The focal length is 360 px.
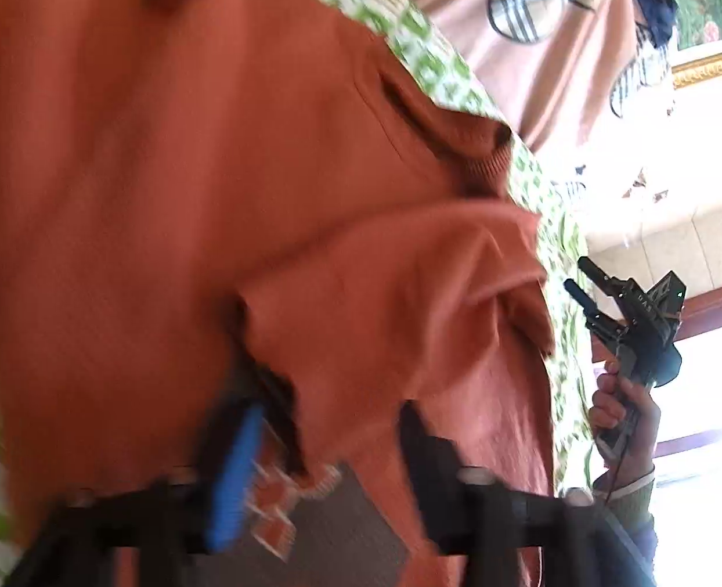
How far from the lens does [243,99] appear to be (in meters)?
0.128

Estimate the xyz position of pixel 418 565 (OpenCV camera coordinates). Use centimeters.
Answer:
(3.9, 16.2, 16.9)

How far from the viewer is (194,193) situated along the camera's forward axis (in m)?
0.107

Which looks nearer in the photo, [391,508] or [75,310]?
[75,310]

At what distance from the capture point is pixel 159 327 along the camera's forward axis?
100 mm

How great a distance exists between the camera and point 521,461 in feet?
1.044

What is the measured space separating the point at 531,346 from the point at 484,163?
0.709ft

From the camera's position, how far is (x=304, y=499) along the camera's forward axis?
128 millimetres

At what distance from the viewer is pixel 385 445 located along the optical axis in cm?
17.2

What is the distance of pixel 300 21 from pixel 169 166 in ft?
0.477

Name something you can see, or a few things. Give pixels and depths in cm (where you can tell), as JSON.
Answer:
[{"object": "sleeve", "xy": [393, 285]}, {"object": "rust-orange small shirt", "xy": [114, 168], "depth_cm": 8.4}, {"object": "bright window", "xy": [713, 419]}]

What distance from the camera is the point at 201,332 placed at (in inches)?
4.47

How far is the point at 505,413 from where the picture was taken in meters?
0.315

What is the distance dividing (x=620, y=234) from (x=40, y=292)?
210.6cm

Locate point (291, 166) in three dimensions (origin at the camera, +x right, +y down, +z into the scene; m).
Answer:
(-0.030, -0.056, 0.150)

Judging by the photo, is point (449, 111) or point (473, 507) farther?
point (449, 111)

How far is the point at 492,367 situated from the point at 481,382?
3.1cm

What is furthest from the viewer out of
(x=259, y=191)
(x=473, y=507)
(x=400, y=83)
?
(x=400, y=83)
